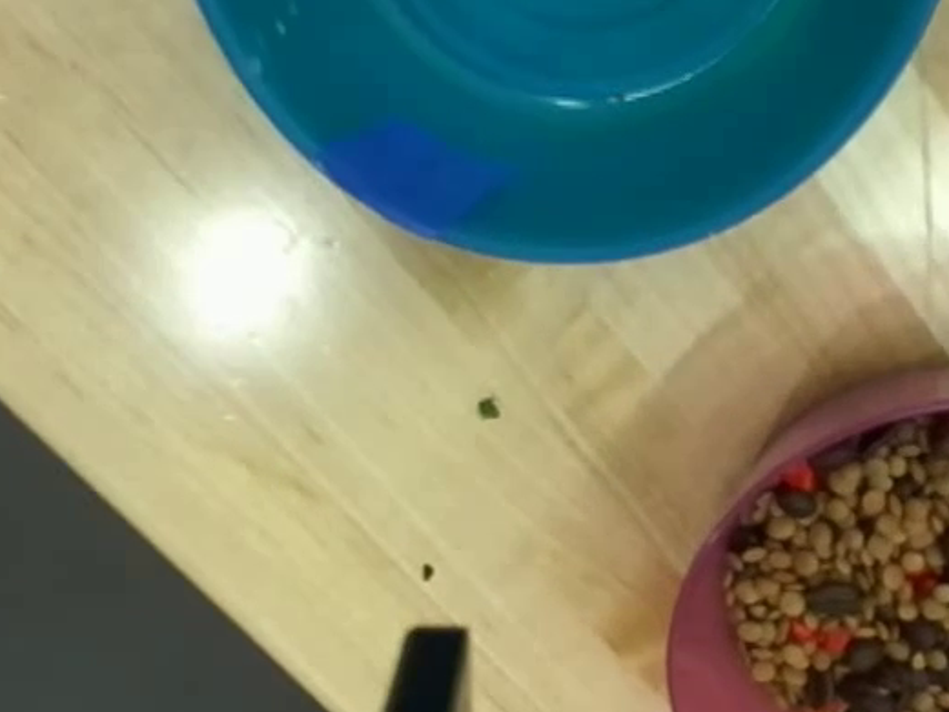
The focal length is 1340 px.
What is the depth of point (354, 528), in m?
0.32
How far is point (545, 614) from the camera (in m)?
0.32
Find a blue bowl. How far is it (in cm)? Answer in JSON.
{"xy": [563, 59], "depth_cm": 25.3}
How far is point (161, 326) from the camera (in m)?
0.30
